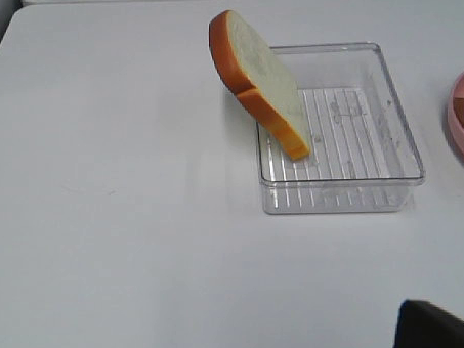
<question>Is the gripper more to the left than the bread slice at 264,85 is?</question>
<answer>yep</answer>
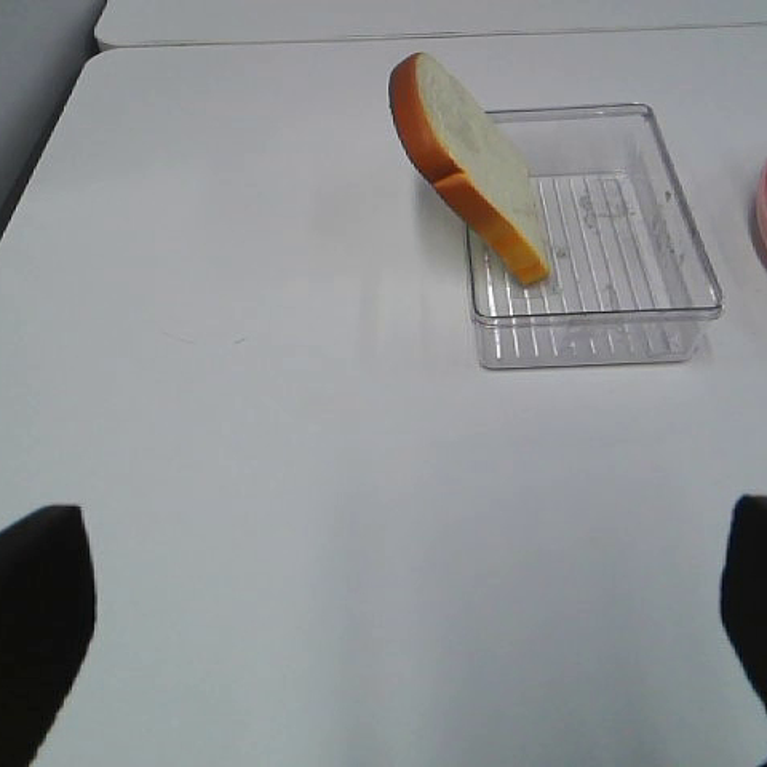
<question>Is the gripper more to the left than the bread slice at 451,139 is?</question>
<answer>yep</answer>
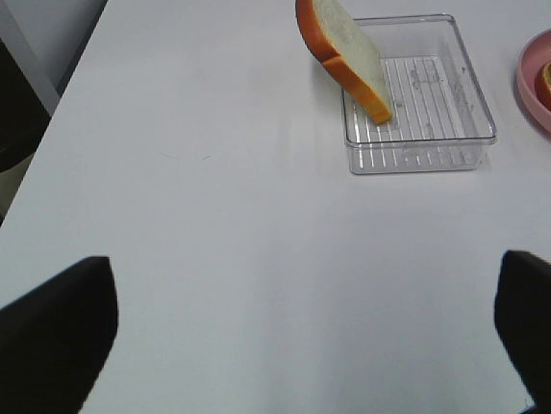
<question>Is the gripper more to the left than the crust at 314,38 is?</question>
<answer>yep</answer>
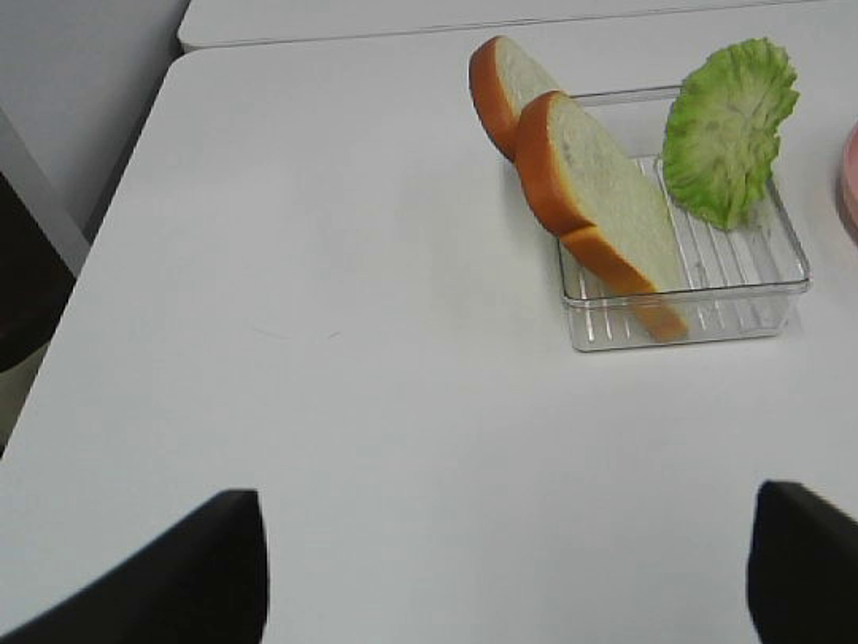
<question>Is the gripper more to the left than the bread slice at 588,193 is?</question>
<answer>yep</answer>
